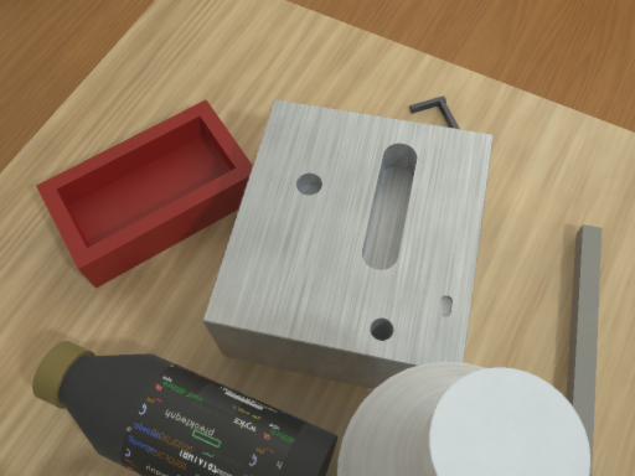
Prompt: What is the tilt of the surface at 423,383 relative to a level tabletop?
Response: ~63°.

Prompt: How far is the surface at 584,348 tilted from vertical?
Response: ~90°.

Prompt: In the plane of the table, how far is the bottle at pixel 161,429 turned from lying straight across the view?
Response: ~23°.

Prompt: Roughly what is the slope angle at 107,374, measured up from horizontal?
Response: ~29°.

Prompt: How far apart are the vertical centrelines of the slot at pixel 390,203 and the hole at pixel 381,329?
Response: ~6 cm.

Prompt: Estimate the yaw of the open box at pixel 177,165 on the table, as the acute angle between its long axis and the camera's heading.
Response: ~62°.

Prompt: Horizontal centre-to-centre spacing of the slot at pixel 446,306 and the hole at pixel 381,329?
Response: ~3 cm.

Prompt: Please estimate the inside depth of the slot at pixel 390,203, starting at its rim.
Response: ~2 cm.

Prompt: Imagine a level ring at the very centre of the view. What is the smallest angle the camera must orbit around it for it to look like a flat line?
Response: ~63°.

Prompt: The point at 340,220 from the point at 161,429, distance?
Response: ~12 cm.

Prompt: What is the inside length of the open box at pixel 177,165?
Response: ~9 cm.

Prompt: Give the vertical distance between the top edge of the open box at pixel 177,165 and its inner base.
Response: ~2 cm.

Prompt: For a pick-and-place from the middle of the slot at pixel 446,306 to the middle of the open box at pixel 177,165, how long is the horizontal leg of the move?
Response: ~18 cm.

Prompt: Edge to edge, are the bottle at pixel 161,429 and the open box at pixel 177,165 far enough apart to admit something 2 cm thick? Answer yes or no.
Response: Yes.

